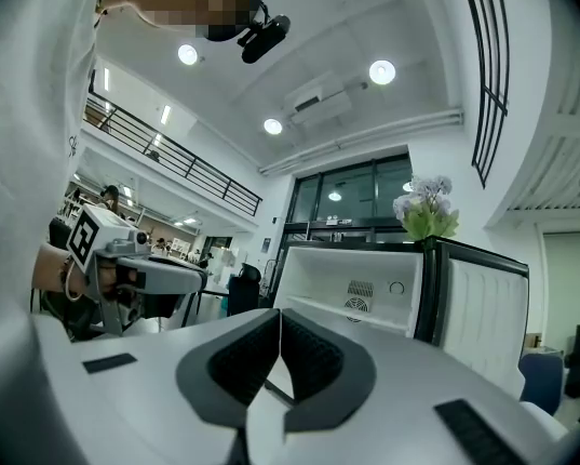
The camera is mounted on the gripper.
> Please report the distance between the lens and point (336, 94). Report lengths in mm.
3061 millimeters
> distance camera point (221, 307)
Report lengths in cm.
372.2 centimeters
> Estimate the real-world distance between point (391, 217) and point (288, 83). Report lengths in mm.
4089 millimeters
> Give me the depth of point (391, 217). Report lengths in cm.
327.2 centimeters
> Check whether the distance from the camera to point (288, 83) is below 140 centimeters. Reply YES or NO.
NO
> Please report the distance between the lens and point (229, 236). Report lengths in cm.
597.1 centimeters
